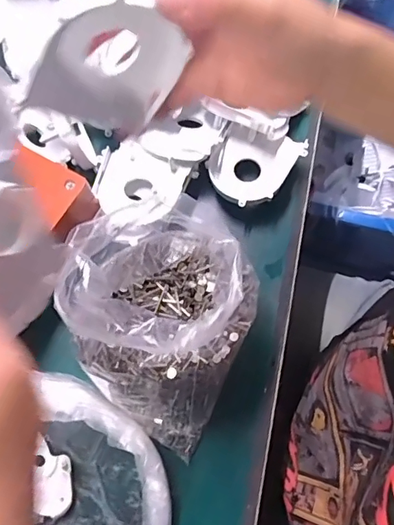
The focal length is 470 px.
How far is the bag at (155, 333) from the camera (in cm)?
31.7
